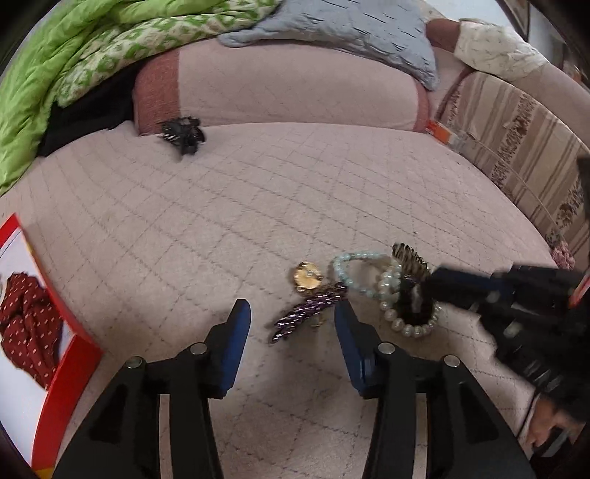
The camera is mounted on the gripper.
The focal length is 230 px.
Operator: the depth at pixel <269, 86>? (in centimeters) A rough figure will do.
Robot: It's 36 centimeters away.
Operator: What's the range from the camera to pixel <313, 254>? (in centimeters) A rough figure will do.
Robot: 18 centimeters from the camera.
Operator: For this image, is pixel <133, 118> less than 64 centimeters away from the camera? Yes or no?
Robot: yes
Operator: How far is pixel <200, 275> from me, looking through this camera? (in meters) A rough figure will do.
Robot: Roughly 0.15 meters from the viewpoint.
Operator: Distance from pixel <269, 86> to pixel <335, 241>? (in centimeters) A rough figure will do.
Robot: About 36 centimeters apart.
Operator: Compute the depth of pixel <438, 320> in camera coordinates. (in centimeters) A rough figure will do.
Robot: Maybe 16 centimeters.
